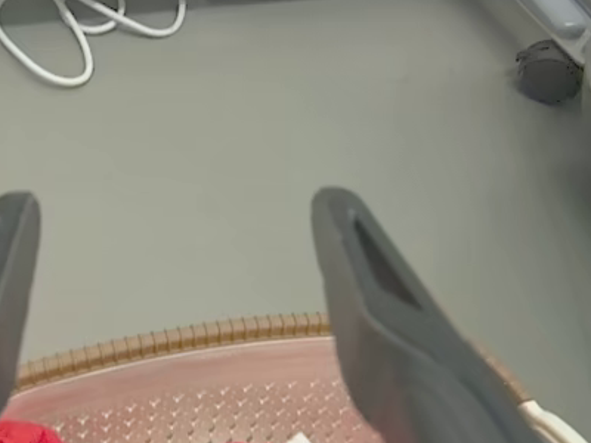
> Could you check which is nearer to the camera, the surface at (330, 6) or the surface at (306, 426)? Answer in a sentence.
Pretty sure it's the surface at (306, 426).
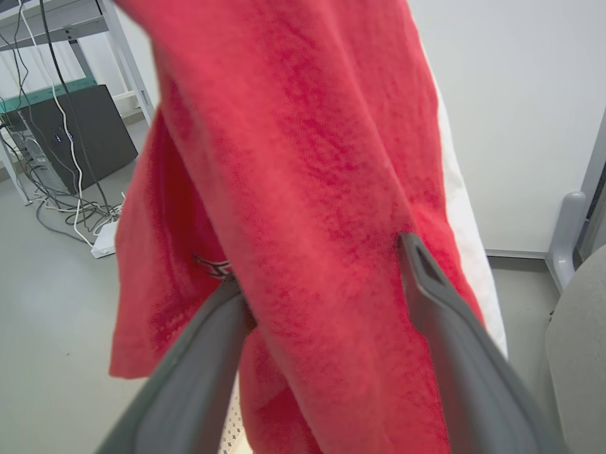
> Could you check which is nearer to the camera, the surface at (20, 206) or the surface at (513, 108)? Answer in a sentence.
Pretty sure it's the surface at (513, 108).
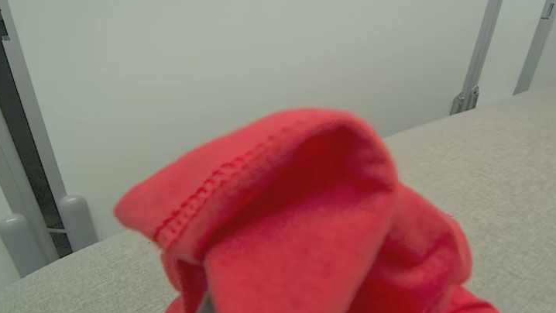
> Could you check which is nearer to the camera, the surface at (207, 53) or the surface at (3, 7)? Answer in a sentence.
Pretty sure it's the surface at (3, 7).
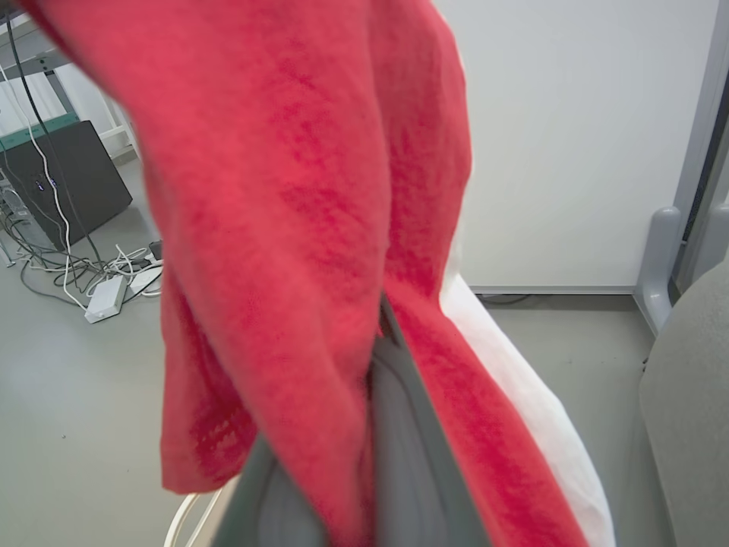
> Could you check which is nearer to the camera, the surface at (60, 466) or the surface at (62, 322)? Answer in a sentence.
Pretty sure it's the surface at (60, 466).
